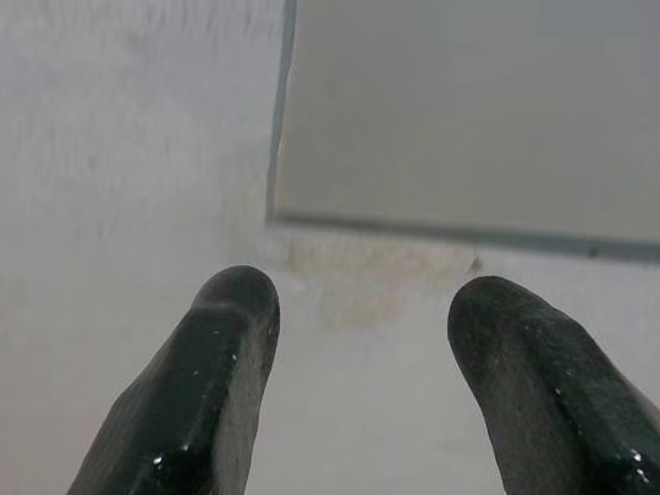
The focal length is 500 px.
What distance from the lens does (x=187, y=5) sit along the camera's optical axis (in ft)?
0.536

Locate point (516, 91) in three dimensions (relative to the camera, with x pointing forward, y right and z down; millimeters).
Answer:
(180, 68, -57)

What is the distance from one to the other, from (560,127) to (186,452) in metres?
0.181

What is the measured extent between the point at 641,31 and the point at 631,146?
0.137 feet

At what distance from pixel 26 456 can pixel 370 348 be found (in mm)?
182

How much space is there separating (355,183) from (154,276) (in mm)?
92

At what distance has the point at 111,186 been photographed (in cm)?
18.9

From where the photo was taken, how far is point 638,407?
0.061 metres

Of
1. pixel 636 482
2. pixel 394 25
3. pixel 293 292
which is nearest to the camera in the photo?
pixel 636 482

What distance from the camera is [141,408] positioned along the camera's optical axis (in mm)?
61

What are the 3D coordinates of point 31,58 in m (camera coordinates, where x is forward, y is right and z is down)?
(0.167, -0.101, -0.064)

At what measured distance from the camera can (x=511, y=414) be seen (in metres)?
0.077

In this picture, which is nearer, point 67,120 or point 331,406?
point 67,120

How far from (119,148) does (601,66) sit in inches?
6.99

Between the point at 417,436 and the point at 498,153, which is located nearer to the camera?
the point at 498,153

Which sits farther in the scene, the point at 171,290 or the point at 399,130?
the point at 171,290

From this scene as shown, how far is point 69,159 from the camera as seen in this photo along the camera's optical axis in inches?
7.23

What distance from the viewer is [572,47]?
174 millimetres

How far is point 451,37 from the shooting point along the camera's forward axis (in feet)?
0.561

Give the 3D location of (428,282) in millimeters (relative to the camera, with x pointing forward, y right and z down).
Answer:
(219, 43, 15)

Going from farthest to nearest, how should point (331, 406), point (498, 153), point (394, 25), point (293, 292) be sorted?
point (331, 406) > point (293, 292) > point (498, 153) > point (394, 25)

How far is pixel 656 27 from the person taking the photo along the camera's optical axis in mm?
173

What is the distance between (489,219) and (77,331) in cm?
18.4
